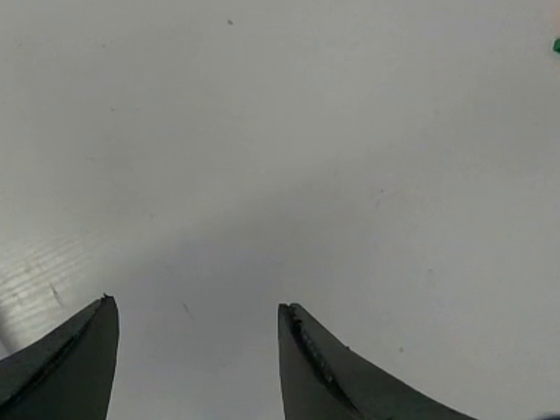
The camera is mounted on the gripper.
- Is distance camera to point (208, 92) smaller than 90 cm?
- Yes.
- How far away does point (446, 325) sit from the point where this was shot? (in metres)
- From the lens, point (446, 325) is about 0.44 m away.
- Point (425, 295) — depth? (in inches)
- The distance from the camera to point (425, 295) is 17 in.
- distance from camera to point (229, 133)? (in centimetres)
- The depth of point (229, 133) is 40 cm.
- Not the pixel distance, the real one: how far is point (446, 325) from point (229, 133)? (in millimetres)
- The vector from point (446, 325) to point (229, 133) has a length of 218 mm.
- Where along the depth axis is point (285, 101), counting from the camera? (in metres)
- The range from the camera to point (285, 101) is 0.42 m.
